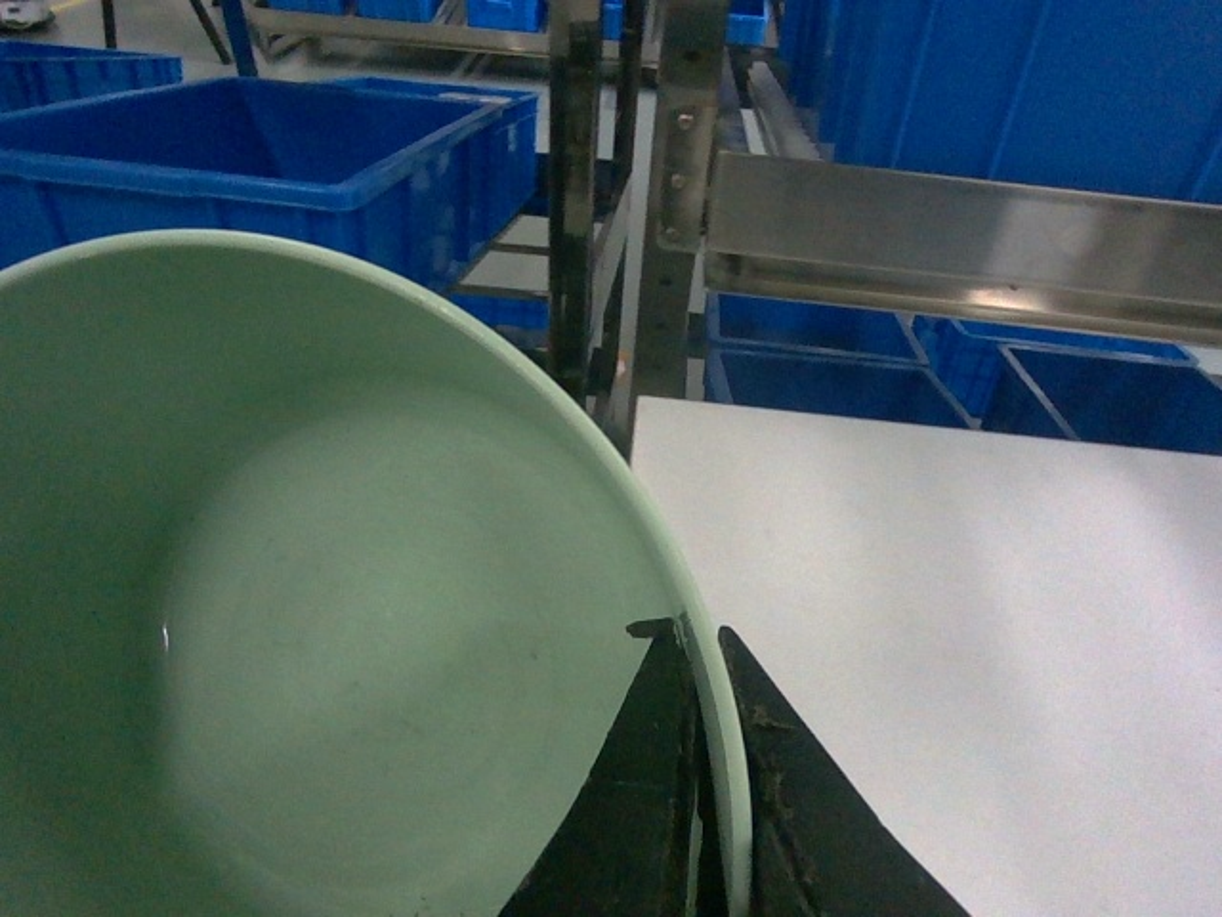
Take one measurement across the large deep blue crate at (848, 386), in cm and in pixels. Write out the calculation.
Real span ≈ 35.6 cm
Opposite edges: (707, 372), (952, 397)
Apparent span = √((952 - 707)² + (397 - 372)²) = 246 px
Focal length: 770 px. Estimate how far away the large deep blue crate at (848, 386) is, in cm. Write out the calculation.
Depth = focal length · real span / apparent span = 770 · 35.6 / 246 = 111.4 cm
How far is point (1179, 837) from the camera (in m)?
0.372
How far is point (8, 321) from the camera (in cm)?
7.9
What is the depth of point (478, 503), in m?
0.113
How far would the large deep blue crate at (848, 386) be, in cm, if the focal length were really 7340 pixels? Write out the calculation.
Depth = focal length · real span / apparent span = 7340 · 35.6 / 246 = 1062.2 cm
